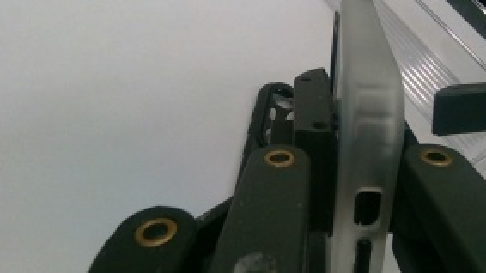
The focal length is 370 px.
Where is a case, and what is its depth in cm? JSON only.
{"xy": [368, 148], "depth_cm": 7.6}
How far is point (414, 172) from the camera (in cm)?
7.2
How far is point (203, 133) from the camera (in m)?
0.24
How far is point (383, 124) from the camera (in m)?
0.07
